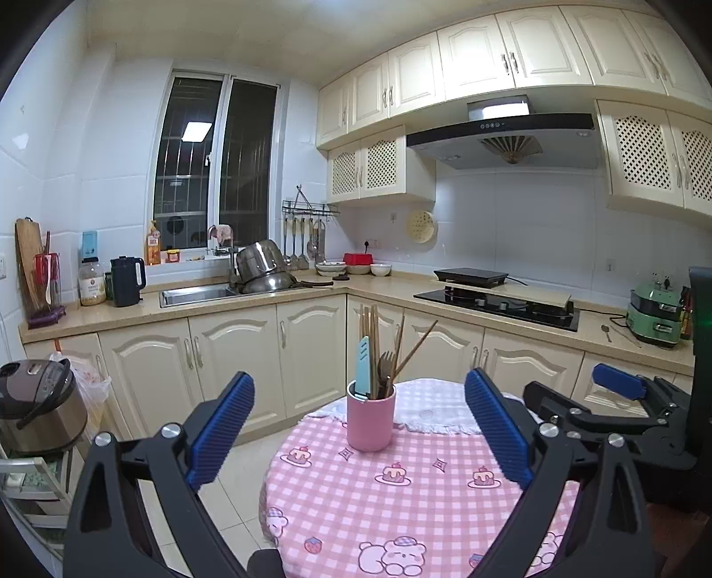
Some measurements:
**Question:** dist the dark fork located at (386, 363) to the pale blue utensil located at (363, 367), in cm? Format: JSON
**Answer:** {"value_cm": 4.1}

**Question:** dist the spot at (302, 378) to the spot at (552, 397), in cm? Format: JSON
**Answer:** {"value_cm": 142.7}

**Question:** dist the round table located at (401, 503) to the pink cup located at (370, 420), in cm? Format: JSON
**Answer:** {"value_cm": 14.3}

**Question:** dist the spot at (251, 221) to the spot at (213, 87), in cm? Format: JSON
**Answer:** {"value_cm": 108.3}

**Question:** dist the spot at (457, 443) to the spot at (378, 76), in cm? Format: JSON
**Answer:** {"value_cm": 185.3}

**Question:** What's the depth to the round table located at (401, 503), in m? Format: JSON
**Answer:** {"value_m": 0.302}

